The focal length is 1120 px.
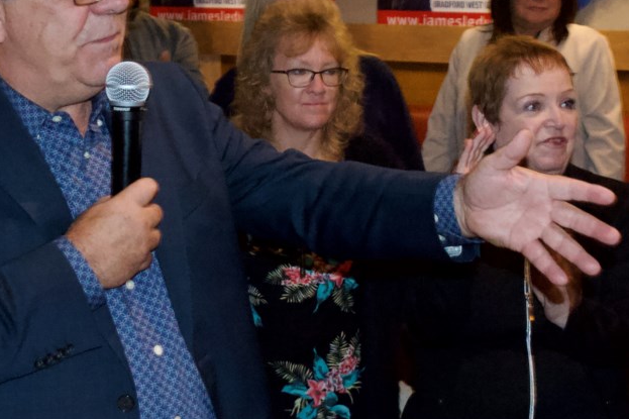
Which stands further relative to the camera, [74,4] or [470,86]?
[470,86]

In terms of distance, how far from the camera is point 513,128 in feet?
9.49

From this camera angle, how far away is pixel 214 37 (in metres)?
8.60

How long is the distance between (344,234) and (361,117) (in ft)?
5.35

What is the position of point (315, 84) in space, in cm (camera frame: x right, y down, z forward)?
(0, -37, 331)

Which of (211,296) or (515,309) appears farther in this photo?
(515,309)

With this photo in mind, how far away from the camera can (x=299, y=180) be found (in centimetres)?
204

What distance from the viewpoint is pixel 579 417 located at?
2.65 metres

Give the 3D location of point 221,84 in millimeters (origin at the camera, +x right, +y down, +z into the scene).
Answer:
(-335, -452, 4030)

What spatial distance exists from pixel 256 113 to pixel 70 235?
173cm

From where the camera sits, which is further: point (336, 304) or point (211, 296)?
point (336, 304)

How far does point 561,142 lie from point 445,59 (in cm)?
494

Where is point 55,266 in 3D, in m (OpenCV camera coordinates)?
(-0.38, 0.08, 1.64)

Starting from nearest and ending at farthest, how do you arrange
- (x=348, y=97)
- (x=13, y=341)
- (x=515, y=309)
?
1. (x=13, y=341)
2. (x=515, y=309)
3. (x=348, y=97)

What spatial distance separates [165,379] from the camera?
180cm

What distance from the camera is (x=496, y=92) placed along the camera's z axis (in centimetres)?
293

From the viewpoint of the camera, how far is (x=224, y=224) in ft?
6.46

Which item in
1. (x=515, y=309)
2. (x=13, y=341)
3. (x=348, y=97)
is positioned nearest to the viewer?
(x=13, y=341)

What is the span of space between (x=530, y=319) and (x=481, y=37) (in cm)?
265

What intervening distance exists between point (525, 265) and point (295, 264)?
2.05ft

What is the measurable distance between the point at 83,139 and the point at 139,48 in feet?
9.91

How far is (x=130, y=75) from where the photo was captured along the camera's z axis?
175cm

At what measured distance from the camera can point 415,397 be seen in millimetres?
2855
